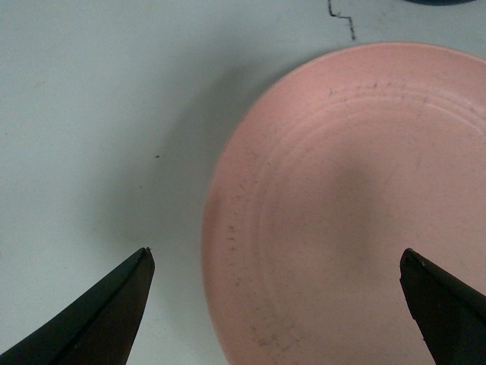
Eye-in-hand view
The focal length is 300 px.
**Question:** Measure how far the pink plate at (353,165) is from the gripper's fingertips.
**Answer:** 0.109 meters

